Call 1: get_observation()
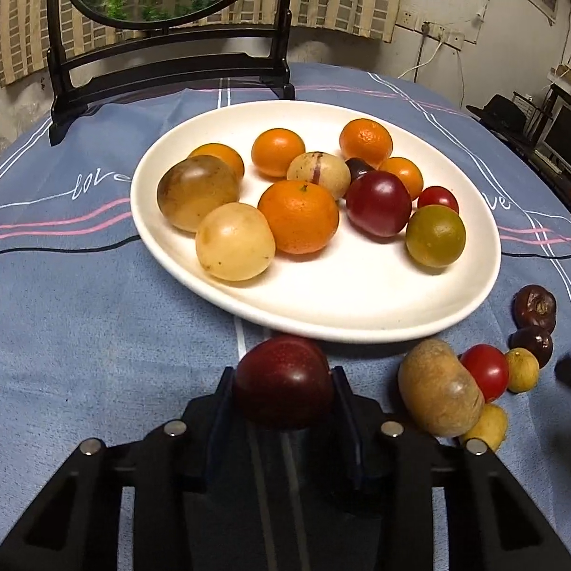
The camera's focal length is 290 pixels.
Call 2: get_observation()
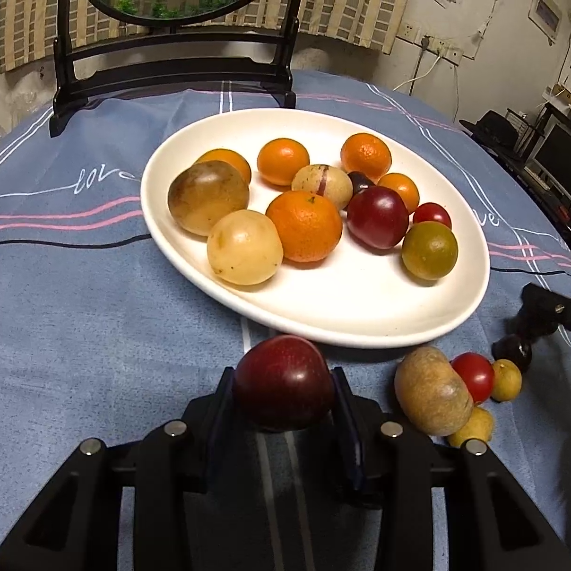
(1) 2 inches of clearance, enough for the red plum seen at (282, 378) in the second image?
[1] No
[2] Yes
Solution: [2] Yes
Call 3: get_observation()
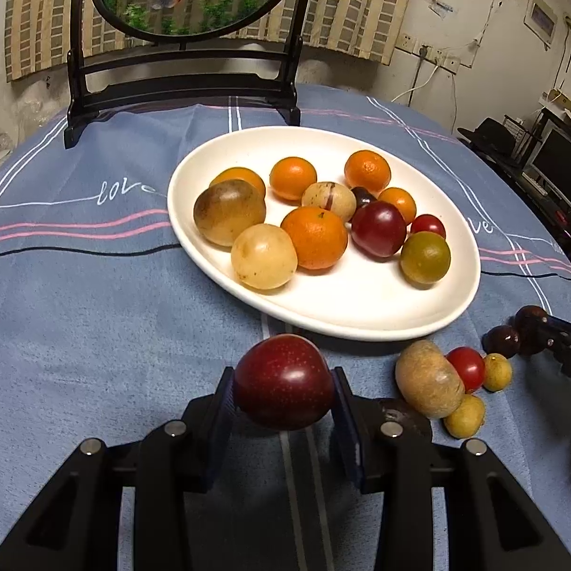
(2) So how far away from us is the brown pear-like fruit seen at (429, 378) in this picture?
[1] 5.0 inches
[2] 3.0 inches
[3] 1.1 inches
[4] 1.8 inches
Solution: [1] 5.0 inches
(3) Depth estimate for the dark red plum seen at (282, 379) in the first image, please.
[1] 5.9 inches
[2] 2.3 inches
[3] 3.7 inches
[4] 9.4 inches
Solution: [3] 3.7 inches
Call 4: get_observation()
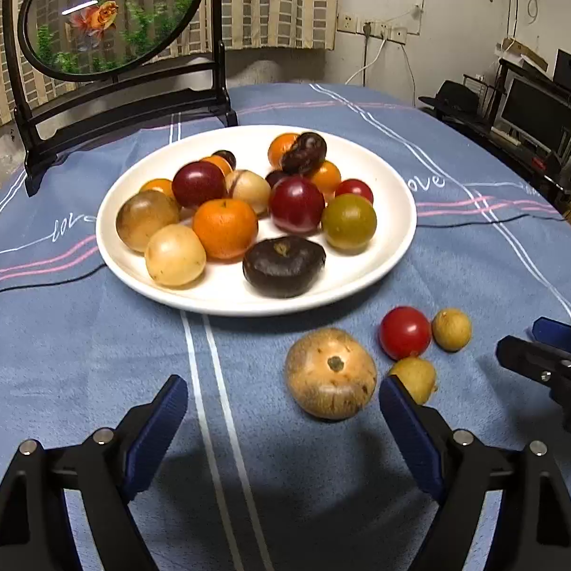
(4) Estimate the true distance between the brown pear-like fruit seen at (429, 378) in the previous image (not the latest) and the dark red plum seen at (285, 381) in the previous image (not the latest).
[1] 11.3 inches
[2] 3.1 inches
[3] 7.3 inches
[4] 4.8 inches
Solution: [2] 3.1 inches
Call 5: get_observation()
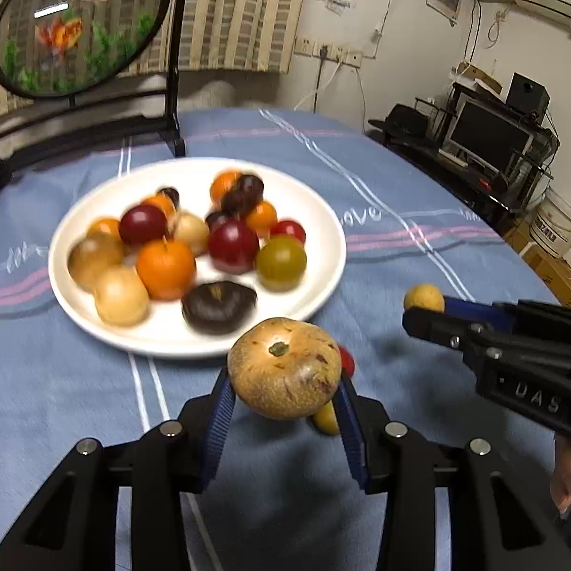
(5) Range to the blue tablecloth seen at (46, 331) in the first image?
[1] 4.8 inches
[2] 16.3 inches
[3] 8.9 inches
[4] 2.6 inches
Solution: [1] 4.8 inches
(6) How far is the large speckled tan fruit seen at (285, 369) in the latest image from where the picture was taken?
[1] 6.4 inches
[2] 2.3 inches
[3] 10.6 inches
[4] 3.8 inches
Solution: [4] 3.8 inches
